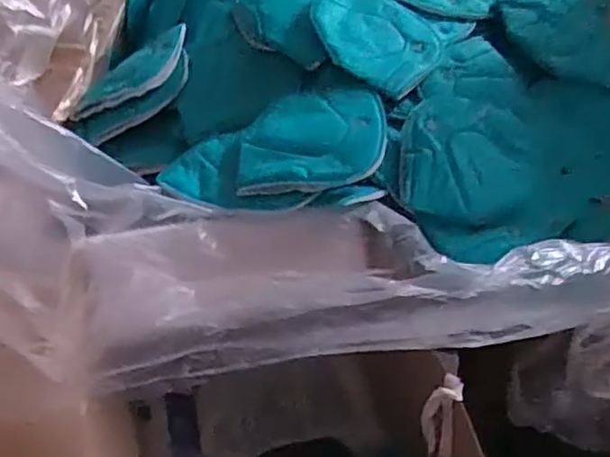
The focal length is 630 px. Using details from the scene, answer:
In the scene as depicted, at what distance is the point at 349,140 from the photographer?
1.469 ft

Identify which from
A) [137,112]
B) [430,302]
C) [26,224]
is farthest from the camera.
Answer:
[137,112]

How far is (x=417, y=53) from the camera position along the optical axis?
521 millimetres

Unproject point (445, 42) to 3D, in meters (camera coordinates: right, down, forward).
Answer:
(0.119, -0.158, 0.537)

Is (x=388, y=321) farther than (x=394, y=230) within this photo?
No

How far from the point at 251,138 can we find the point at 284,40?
0.321 ft

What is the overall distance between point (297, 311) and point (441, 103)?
0.242 meters

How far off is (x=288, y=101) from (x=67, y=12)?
0.901ft

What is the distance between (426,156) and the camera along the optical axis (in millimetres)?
465

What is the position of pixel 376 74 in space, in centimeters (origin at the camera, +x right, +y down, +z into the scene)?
(5.5, -12.0, 49.3)

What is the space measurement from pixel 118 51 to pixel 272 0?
20.7 centimetres

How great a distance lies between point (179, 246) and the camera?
0.409 metres

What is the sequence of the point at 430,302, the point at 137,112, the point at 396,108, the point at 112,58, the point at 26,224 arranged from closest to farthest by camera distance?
the point at 430,302, the point at 26,224, the point at 396,108, the point at 137,112, the point at 112,58

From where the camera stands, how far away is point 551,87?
1.793 ft

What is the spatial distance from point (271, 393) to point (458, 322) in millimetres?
205

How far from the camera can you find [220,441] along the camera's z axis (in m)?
0.499

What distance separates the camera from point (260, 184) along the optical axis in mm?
431

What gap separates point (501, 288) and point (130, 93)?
14.62 inches

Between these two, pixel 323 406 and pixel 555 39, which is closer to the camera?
pixel 323 406

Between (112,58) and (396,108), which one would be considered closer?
(396,108)

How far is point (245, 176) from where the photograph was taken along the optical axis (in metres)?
0.439

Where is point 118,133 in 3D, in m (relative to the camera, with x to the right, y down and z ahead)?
(-0.163, -0.083, 0.553)

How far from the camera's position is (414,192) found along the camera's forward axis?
1.484ft
